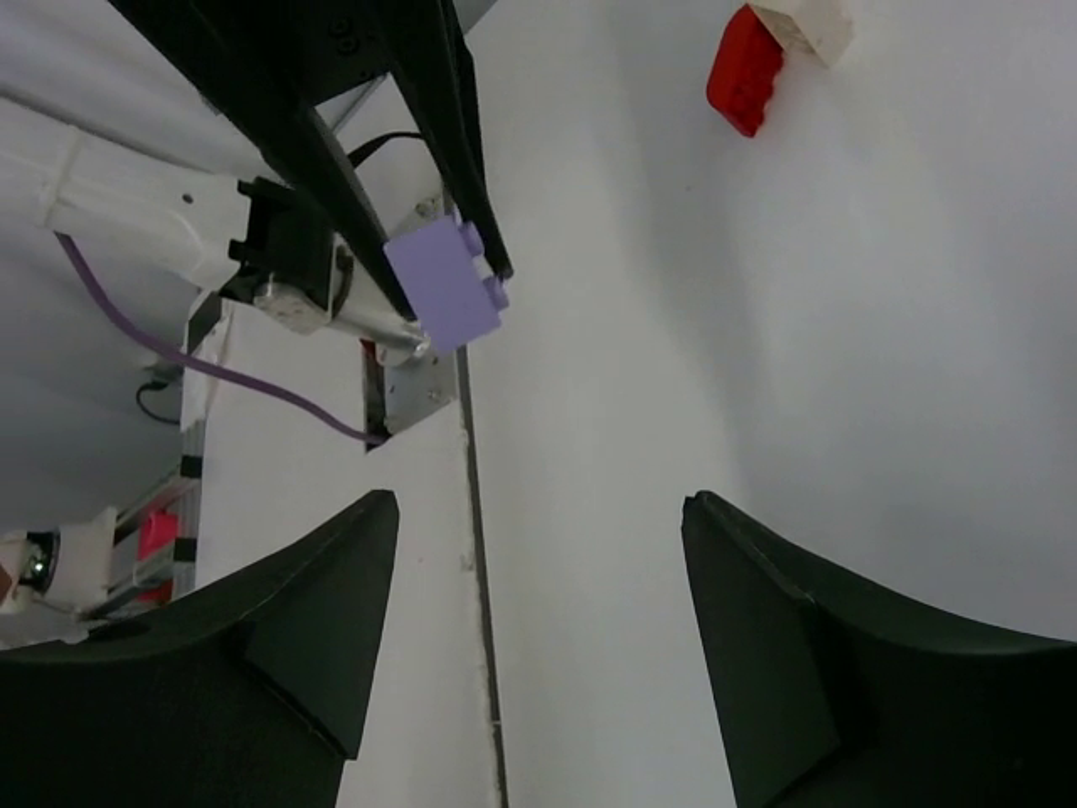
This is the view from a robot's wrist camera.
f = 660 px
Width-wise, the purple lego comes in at 21 millimeters.
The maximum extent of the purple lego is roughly 32 millimeters.
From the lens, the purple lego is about 175 millimeters away.
